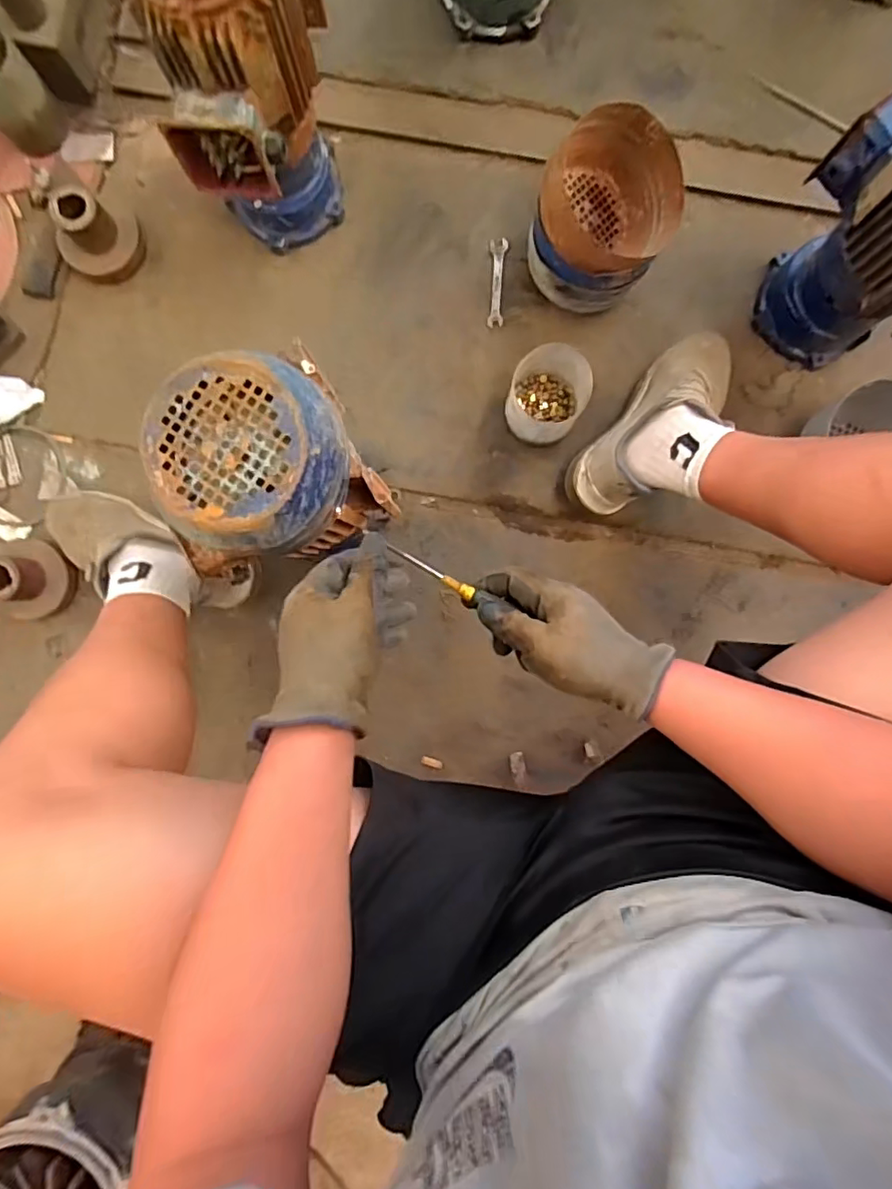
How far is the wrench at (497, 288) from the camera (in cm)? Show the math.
Edges: (499, 239), (496, 328)
Actual size parallel to the image plane: about 13.6 cm
Size in pixels = sqrt((499 - 496)^2 + (328 - 239)^2) = 89 px
Focal length: about 580 px
Depth = focal length * actual size / size in pixels = 580 * 13.6 / 89 = 88.6 cm
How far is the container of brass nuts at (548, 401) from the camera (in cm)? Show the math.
Edges: (548, 343), (548, 446)
Actual size parallel to the image plane: about 14.6 cm
Size in pixels = 446 - 343 = 103 px
Depth = focal length * actual size / size in pixels = 580 * 14.6 / 103 = 82.2 cm
